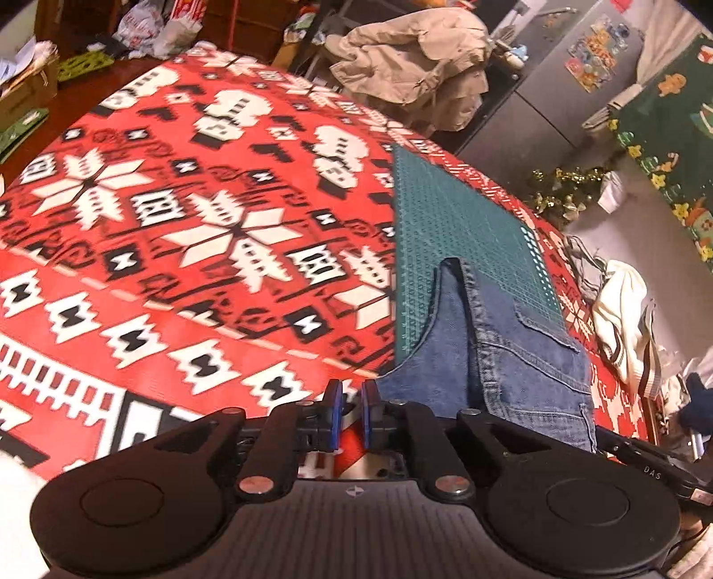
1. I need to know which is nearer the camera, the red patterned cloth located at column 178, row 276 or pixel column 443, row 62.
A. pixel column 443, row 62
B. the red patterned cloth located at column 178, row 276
B
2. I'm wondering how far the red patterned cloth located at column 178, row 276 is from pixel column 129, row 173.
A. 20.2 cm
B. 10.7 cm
B
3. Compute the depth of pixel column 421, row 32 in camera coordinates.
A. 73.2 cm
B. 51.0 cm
A
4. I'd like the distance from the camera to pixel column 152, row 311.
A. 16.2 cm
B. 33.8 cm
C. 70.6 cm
A
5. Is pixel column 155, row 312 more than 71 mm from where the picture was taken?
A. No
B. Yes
B
